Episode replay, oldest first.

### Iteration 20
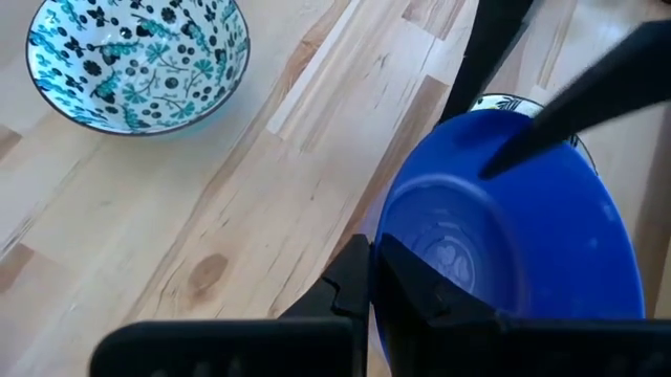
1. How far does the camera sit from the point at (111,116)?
About 21.6 cm.
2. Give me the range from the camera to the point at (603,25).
About 32.8 cm.

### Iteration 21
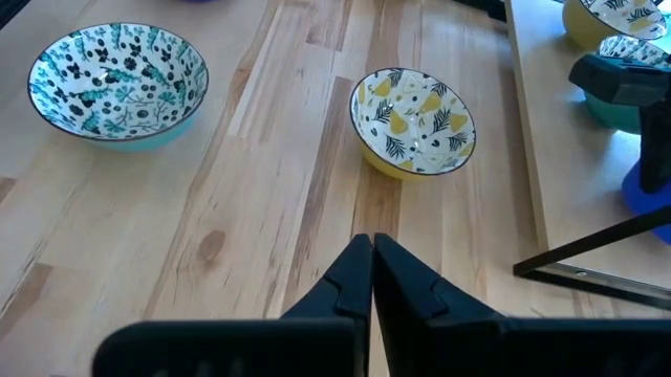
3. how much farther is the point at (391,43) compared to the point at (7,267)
About 19.2 cm.

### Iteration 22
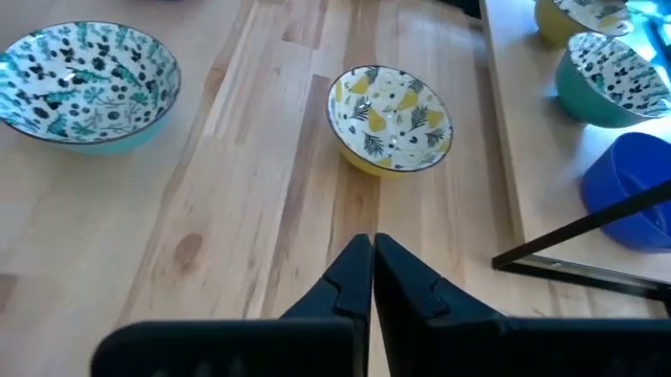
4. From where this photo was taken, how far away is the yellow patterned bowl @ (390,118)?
About 35.9 cm.
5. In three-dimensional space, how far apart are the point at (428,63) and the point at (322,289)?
About 42.7 cm.
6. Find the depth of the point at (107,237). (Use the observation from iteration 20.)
About 22.1 cm.
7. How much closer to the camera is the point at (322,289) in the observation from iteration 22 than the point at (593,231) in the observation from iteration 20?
7.4 cm.
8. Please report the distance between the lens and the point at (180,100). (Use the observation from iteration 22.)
About 32.7 cm.
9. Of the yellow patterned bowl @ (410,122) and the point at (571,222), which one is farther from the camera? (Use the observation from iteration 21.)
The yellow patterned bowl @ (410,122).
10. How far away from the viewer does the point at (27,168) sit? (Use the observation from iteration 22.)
About 26.7 cm.
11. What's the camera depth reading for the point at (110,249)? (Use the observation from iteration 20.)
About 21.9 cm.
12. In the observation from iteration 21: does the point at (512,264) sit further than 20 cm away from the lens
Yes.
